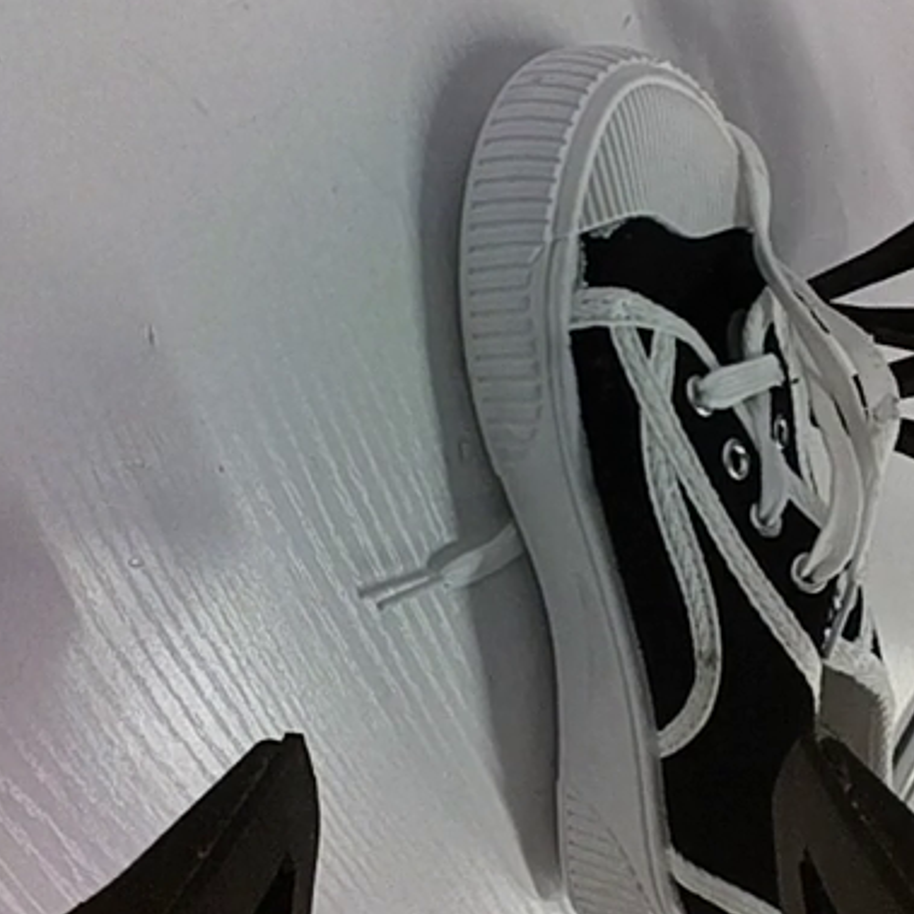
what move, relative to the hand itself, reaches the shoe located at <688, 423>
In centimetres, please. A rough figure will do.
3 cm to the right, 1 cm up, 8 cm forward
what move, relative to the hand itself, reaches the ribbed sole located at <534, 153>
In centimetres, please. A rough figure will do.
1 cm to the left, 5 cm up, 11 cm forward
